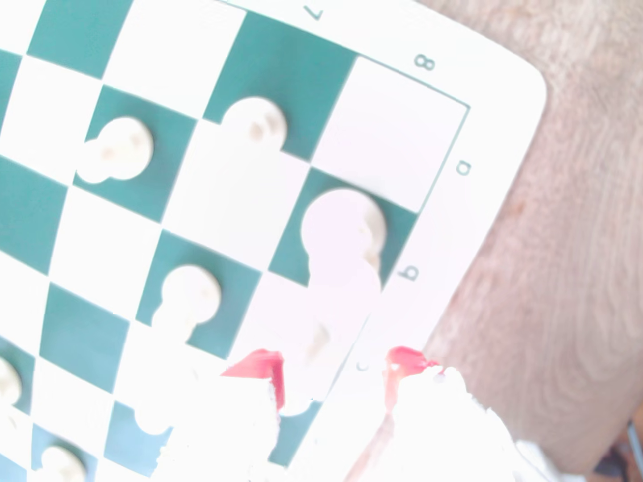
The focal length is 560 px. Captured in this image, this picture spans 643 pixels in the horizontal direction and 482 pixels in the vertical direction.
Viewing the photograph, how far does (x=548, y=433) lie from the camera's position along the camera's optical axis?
0.634 ft

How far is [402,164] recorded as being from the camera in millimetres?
166

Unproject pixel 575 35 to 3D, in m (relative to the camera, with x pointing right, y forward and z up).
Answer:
(0.083, 0.152, 0.068)

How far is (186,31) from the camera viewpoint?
156mm

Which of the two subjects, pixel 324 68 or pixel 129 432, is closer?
pixel 324 68

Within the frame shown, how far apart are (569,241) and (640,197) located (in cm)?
3.3

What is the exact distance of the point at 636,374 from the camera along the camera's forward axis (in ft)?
0.61

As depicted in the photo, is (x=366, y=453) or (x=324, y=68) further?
(x=366, y=453)

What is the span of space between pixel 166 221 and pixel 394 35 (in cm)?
9.3

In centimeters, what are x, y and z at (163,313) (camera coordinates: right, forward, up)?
(-4.7, 15.8, -2.1)

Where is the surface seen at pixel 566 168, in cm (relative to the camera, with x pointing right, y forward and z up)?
(8.0, 16.5, 2.4)

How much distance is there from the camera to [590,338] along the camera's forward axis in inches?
7.13

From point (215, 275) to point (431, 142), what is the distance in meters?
0.08

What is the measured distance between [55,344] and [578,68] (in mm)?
215

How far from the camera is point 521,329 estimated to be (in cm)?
18.1

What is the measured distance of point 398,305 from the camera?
0.18 meters

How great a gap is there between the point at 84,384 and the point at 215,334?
63 millimetres

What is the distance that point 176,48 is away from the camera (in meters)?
0.16

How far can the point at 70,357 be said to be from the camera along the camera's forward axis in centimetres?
19.0

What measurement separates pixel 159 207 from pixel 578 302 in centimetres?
14.8
